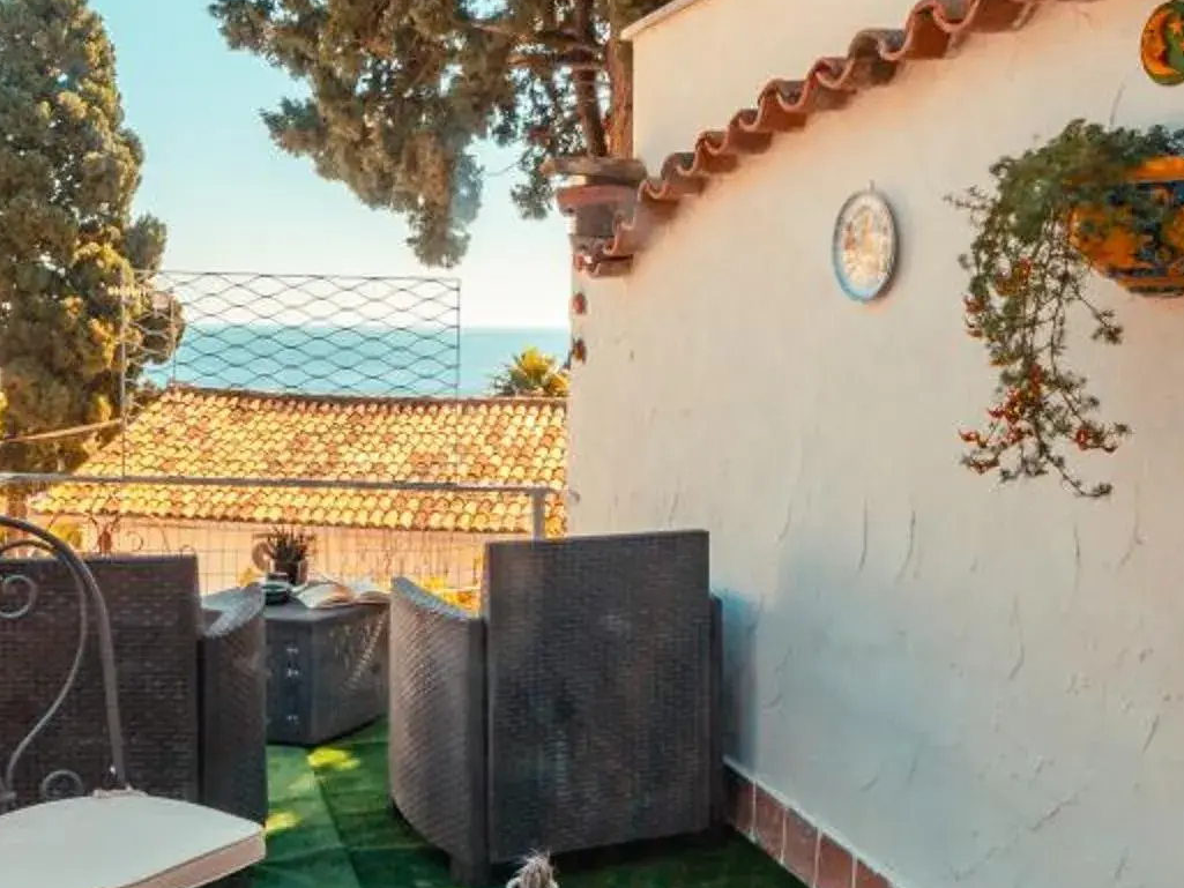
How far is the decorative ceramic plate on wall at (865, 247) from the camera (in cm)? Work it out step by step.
Opposite edges: (865, 190), (865, 305)
Physical size ≈ 27.5 cm
Size in pixels = 305 - 190 = 115 px
Focal length ≈ 1420 px
Distance from the camera = focal length · physical size / size in pixels = 1420 · 27.5 / 115 = 339.6 cm
